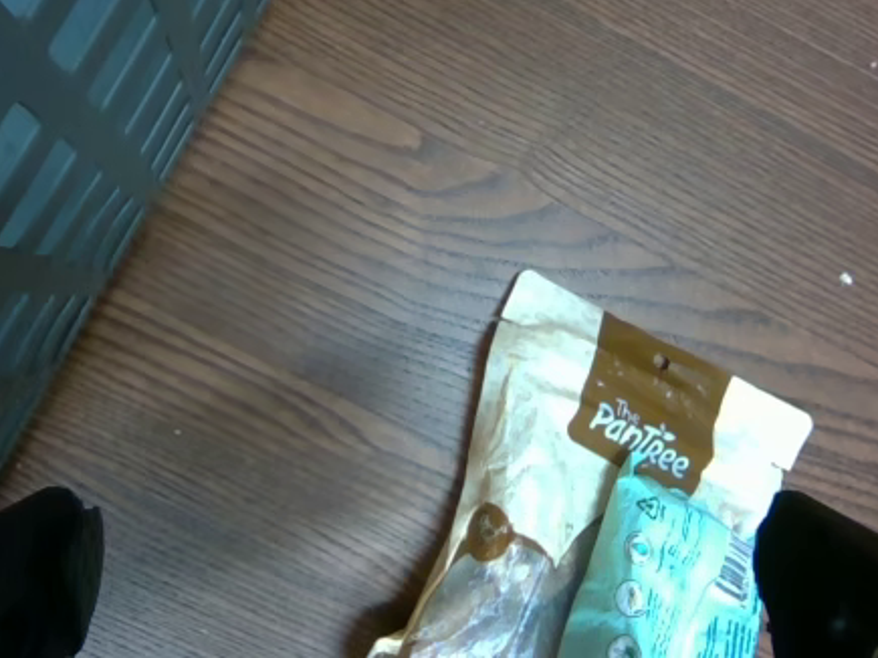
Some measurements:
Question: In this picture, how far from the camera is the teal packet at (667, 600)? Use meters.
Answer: 0.250 m

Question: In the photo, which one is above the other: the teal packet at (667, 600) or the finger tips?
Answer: the finger tips

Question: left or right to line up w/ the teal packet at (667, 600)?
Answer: right

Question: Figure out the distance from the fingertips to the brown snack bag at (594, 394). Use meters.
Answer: 0.202 m

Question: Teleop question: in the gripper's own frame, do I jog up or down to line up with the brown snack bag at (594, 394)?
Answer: down

